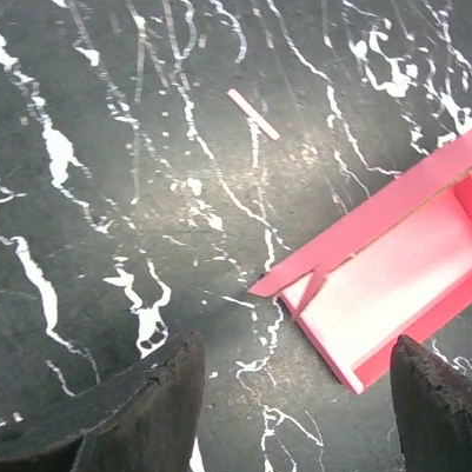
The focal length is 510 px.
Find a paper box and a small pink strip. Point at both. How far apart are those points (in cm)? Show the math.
Paper box: at (391, 272), depth: about 29.7 cm
Small pink strip: at (248, 110), depth: about 27.8 cm
Difference across the image: about 12.0 cm
Depth difference = 29.7 - 27.8 = 1.9 cm
Distance = sqrt(difference across the image^2 + depth difference^2) = sqrt(12.0^2 + 1.9^2) = 12.1 cm
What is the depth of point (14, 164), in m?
0.25
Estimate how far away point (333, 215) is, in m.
0.29
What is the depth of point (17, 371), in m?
0.25
